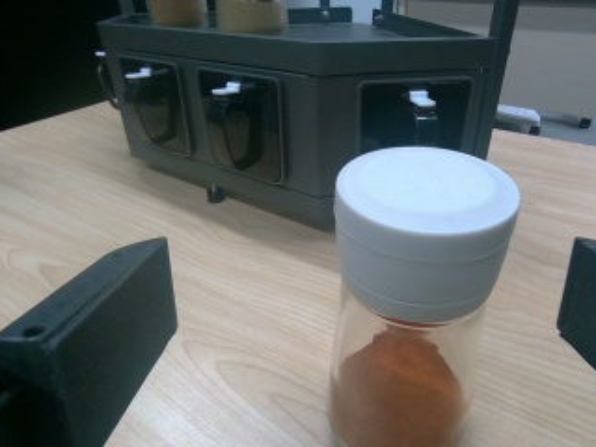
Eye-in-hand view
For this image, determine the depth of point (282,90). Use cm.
27.3 centimeters from the camera.
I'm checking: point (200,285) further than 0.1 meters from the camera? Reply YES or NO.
YES
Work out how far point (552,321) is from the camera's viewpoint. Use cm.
22.9 centimeters or so.
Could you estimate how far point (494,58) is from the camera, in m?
Approximately 0.255 meters.
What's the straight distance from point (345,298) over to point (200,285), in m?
Estimated: 0.170 meters.
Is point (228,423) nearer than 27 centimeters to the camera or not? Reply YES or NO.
YES
